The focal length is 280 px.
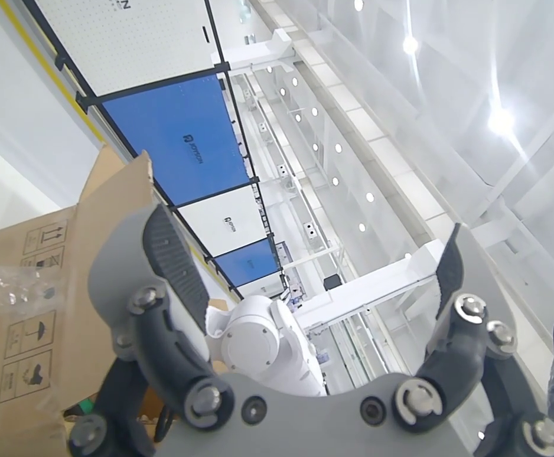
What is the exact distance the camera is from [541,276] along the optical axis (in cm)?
372.7

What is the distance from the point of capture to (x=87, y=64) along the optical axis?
6.762 ft

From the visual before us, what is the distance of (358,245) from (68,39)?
678.5 cm

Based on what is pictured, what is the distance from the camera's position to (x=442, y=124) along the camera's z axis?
447.5 centimetres

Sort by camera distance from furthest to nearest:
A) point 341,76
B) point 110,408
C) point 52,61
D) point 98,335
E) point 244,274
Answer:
point 341,76 > point 244,274 > point 52,61 > point 98,335 > point 110,408

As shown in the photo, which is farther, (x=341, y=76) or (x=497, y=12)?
(x=341, y=76)

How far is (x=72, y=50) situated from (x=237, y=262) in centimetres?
354.0

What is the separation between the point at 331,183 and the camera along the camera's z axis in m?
8.008

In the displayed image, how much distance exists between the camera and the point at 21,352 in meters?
0.264

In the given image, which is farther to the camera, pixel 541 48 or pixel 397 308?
pixel 397 308

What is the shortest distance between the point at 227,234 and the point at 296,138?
4.978m

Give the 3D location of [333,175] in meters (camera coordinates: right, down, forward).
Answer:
(1.612, -1.508, 7.887)

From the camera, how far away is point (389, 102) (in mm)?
5390

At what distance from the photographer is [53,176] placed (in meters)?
1.702

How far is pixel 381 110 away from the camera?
565.7 cm

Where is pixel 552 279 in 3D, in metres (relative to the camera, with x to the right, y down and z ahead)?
(4.038, 0.789, 3.585)

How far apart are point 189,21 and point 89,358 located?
240.5cm

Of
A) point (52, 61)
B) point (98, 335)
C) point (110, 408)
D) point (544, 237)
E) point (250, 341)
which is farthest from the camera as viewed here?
point (544, 237)

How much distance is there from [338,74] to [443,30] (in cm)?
294.4

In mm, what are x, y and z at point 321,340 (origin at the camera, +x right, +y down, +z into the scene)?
(1142, 2916, 7357)

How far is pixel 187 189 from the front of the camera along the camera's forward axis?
10.947 feet

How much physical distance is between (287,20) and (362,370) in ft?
30.780

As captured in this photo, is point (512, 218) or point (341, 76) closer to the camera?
point (512, 218)
